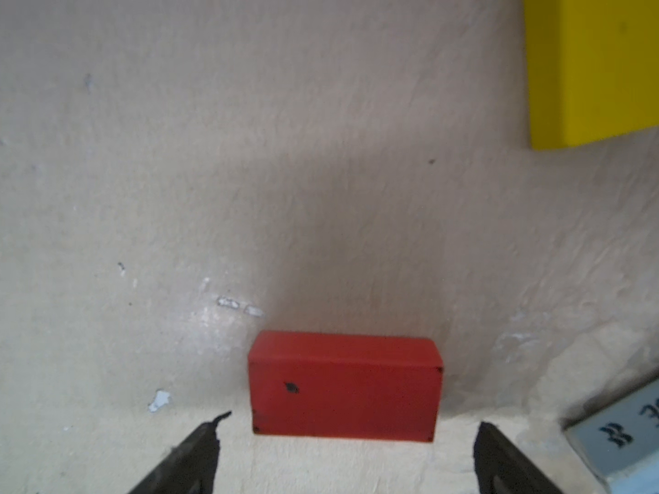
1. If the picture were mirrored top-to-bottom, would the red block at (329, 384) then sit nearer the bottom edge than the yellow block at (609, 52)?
no
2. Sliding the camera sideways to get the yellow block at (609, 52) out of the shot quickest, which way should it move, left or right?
left
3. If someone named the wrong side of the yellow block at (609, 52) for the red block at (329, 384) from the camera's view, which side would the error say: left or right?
right
